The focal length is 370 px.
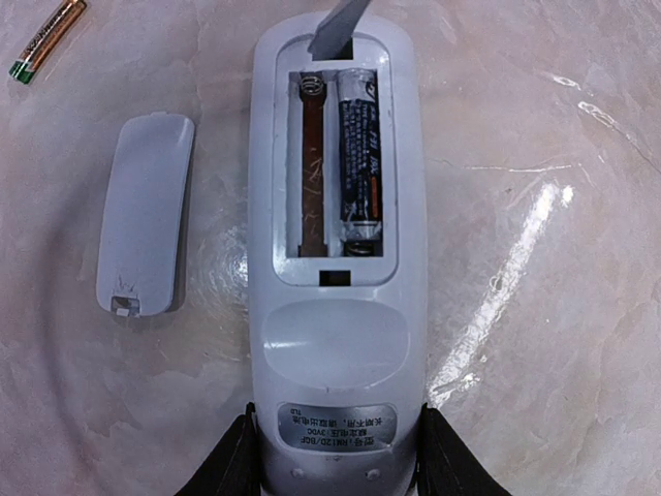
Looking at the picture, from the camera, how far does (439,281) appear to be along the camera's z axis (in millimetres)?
100

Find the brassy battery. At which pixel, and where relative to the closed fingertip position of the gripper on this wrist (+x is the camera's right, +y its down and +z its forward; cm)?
[46, 39], offset (-11.7, -13.5, 0.4)

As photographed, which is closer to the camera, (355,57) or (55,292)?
(355,57)

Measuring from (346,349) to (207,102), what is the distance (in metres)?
0.08

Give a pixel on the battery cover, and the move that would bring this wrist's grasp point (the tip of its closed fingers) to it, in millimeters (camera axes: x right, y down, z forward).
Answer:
(145, 223), offset (-55, -58, 2)

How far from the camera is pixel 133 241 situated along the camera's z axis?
9.5 cm

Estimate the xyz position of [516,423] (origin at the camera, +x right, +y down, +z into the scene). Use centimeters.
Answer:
(6.0, 5.6, 9.8)

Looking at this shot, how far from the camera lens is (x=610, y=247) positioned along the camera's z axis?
99 millimetres

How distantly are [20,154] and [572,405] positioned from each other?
22.4 cm

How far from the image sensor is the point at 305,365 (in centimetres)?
7.8

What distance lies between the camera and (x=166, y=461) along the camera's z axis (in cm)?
9.9

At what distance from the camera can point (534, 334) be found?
9.9 centimetres

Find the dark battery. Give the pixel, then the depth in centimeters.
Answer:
[360,164], 7.9 centimeters

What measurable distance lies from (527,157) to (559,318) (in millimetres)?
52

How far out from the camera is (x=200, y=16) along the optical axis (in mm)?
104

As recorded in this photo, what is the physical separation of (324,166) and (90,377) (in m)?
0.10

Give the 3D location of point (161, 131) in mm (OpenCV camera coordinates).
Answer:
(-52, -36, 100)

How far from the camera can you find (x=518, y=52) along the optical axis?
0.10 metres

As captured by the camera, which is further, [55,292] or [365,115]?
[55,292]

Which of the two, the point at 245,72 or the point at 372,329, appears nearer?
the point at 372,329
